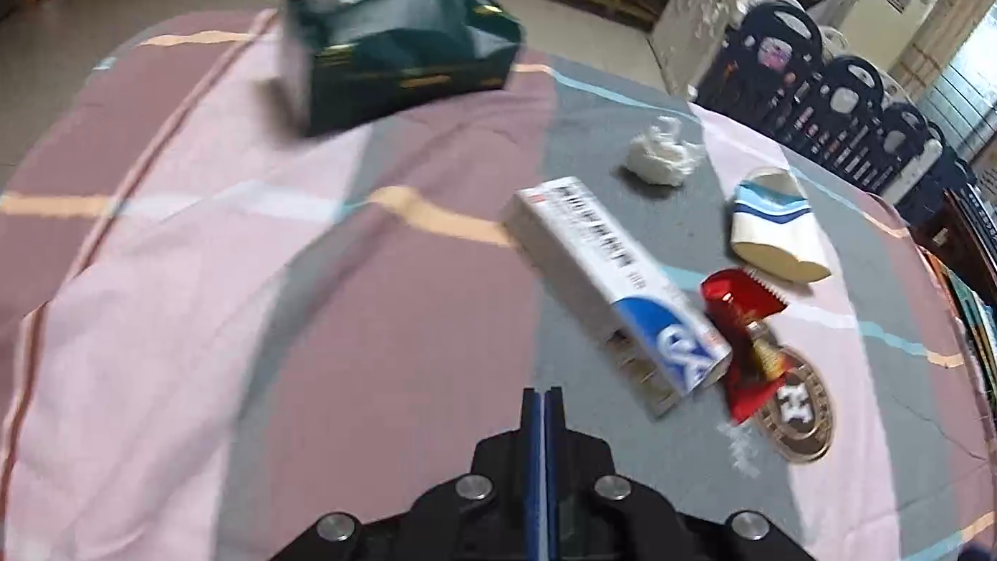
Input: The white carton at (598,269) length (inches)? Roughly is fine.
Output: About 5 in.
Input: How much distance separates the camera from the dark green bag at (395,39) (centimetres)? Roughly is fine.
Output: About 22 cm.
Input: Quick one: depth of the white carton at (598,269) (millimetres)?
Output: About 211 mm.
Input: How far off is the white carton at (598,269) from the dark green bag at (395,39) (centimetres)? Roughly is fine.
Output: About 18 cm.
